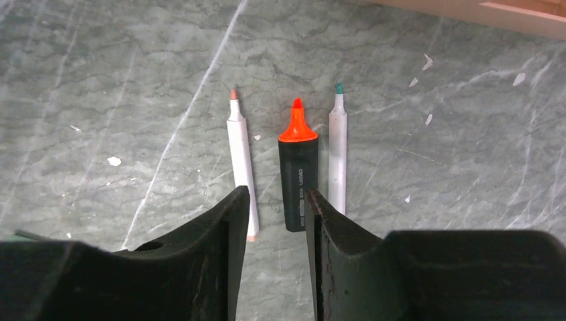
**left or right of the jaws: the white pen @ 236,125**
For alignment with the white pen @ 236,125, the direction of travel is left.

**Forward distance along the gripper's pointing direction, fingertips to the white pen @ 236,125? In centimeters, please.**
The approach-axis offset between the TCP and the white pen @ 236,125 is 5.8 cm.

